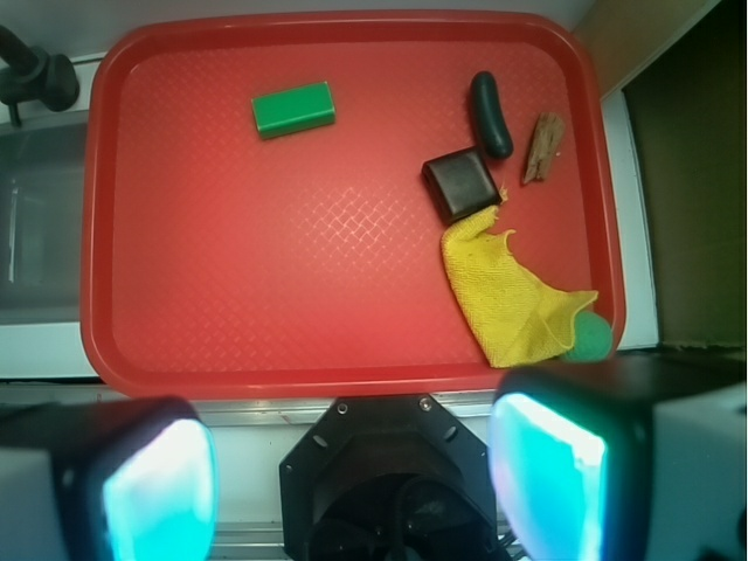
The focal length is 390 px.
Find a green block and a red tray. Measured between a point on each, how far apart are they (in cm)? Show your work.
Green block: at (293, 110), depth ≈ 29.7 cm
Red tray: at (111, 234), depth ≈ 29.6 cm
Difference in the image plane ≈ 17.3 cm
Depth difference = 29.7 - 29.6 = 0.1 cm
Total distance = √(difference in the image plane² + depth difference²) = √(17.3² + 0.1²) = 17.3 cm
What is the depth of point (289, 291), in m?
0.295
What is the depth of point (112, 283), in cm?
29.3
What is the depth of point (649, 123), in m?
0.300
